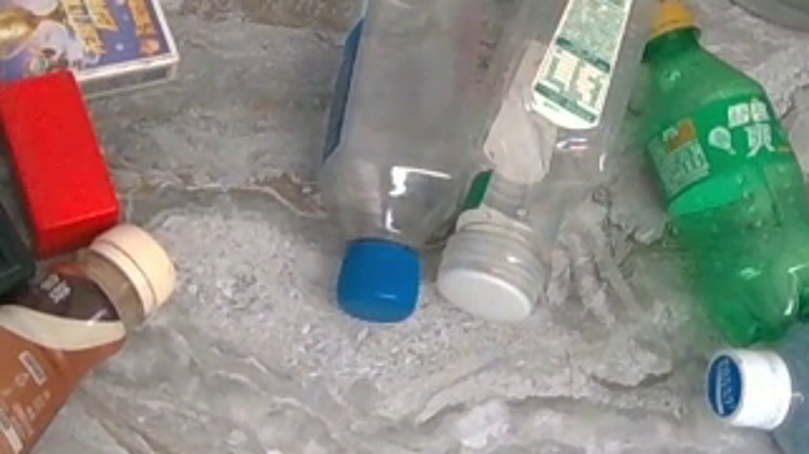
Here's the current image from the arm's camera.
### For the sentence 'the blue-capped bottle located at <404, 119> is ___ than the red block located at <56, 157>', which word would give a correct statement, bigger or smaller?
bigger

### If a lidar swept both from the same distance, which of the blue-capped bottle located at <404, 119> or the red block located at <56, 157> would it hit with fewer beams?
the red block

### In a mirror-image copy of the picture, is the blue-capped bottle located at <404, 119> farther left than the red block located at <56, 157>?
yes

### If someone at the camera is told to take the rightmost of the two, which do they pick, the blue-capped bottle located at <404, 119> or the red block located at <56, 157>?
the blue-capped bottle

